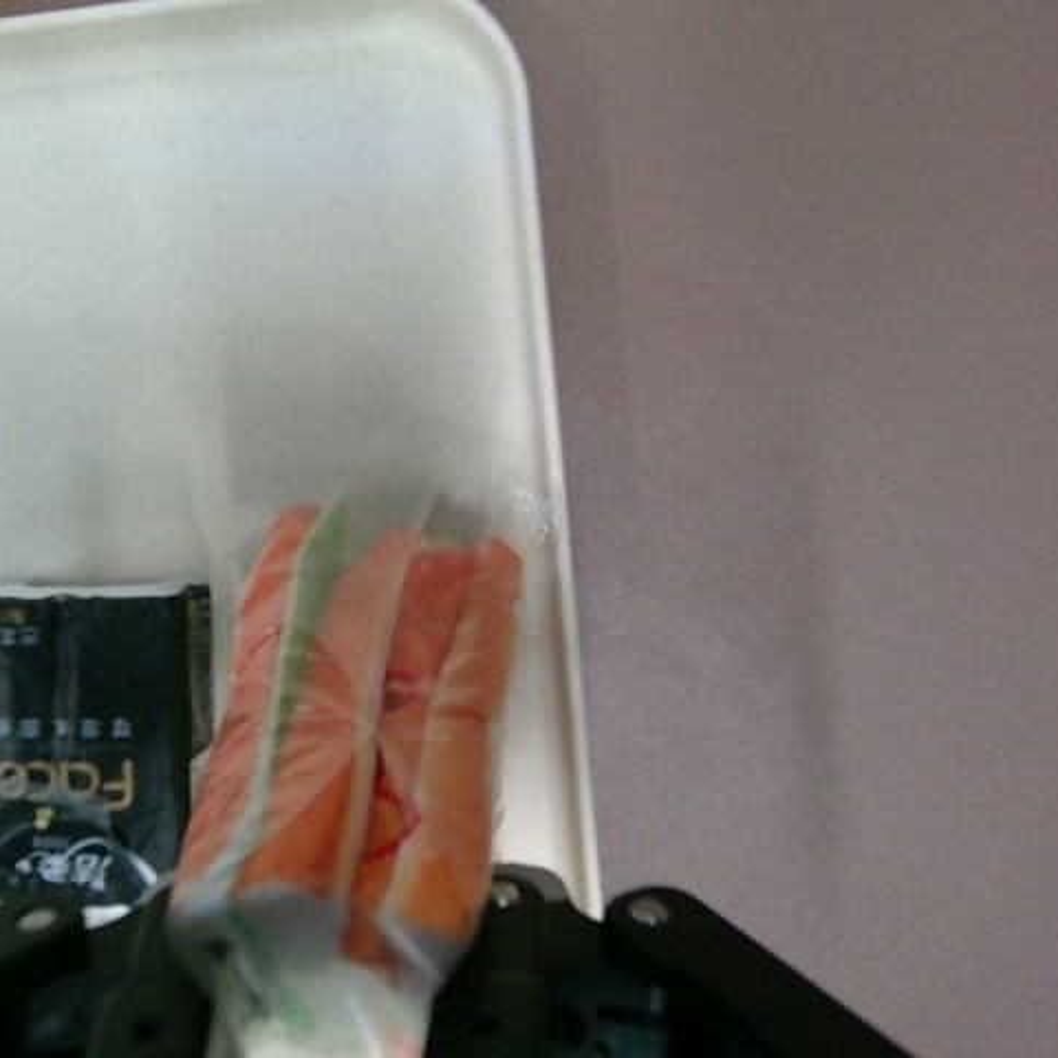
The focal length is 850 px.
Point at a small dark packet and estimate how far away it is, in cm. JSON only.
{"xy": [80, 693], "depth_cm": 18.5}
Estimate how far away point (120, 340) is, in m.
0.212
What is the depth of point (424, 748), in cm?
13.6
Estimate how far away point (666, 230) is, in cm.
20.7
